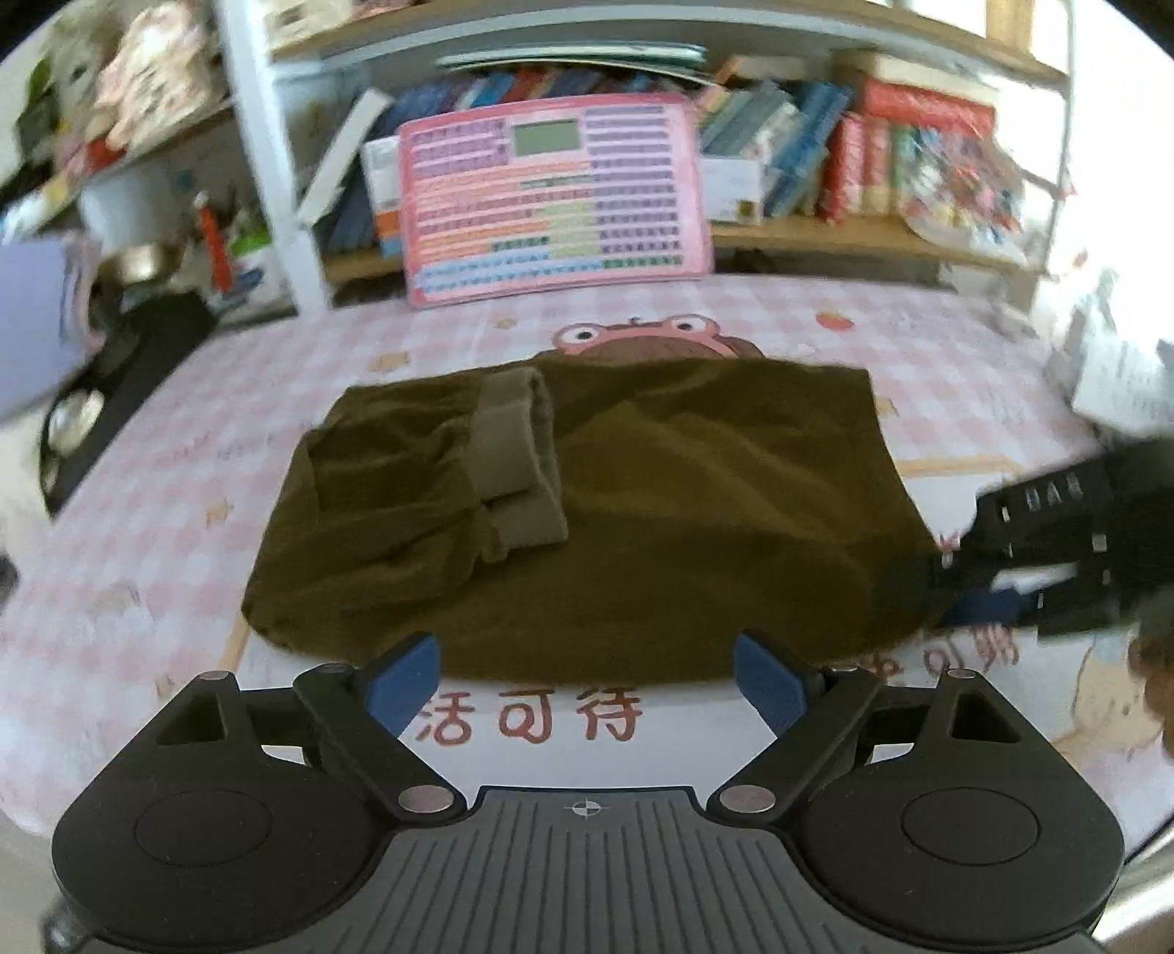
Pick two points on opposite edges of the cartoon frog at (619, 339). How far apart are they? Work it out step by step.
Physical span ≈ 14.5 cm
Endpoints: (552, 343), (725, 335)
Span in the image = √((725 - 552)² + (343 - 335)²) = 173 px
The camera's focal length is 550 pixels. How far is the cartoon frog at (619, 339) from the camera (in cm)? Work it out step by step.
Distance from the camera = focal length · physical span / span in the image = 550 · 14.5 / 173 = 46.1 cm
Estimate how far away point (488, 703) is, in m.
0.223
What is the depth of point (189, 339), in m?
0.554
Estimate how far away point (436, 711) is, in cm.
22.0
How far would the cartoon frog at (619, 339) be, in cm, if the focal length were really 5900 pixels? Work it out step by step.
Distance from the camera = focal length · physical span / span in the image = 5900 · 14.5 / 173 = 494.5 cm
